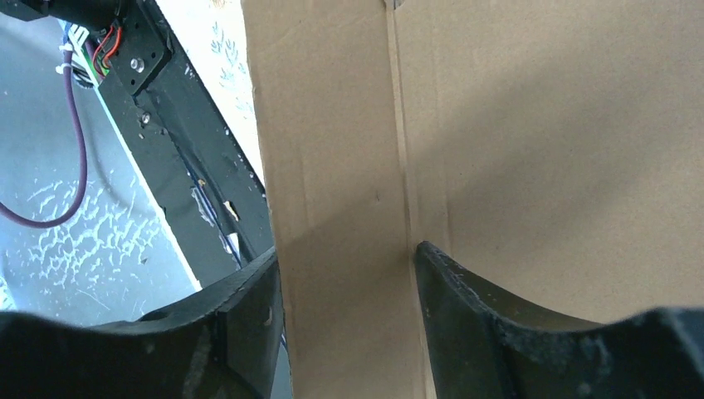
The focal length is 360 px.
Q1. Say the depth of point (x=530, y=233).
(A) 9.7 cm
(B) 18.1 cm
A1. (B)

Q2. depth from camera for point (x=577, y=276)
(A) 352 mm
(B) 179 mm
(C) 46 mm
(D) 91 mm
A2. (B)

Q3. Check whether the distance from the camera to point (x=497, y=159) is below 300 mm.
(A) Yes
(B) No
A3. (A)

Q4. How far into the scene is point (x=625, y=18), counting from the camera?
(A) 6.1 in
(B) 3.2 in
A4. (A)

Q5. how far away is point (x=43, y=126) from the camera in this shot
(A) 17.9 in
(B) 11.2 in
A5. (A)

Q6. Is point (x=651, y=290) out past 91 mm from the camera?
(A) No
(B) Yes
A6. (B)

